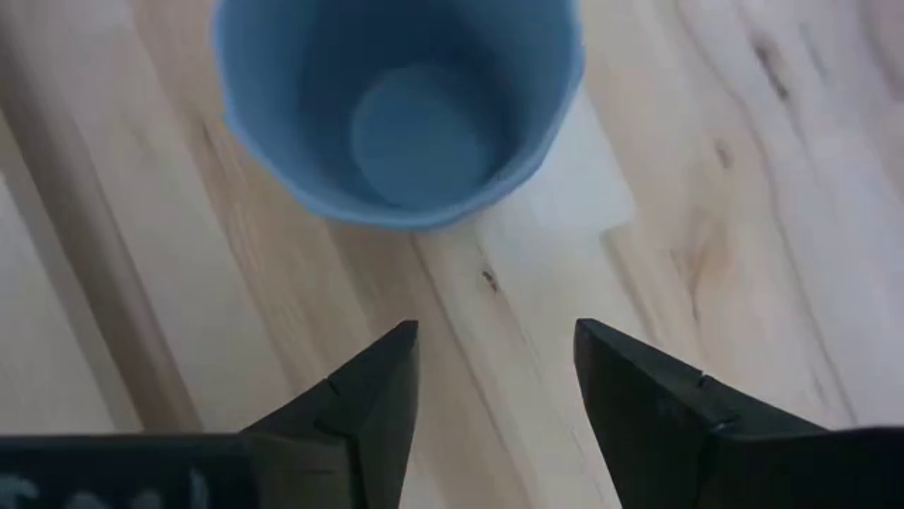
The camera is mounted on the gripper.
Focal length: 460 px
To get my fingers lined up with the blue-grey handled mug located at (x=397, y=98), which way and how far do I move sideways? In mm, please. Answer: left 36
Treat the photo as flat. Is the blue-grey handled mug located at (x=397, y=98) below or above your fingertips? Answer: above
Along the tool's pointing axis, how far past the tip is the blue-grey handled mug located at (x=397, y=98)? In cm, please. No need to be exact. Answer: 12
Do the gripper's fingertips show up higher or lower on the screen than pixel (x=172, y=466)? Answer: higher
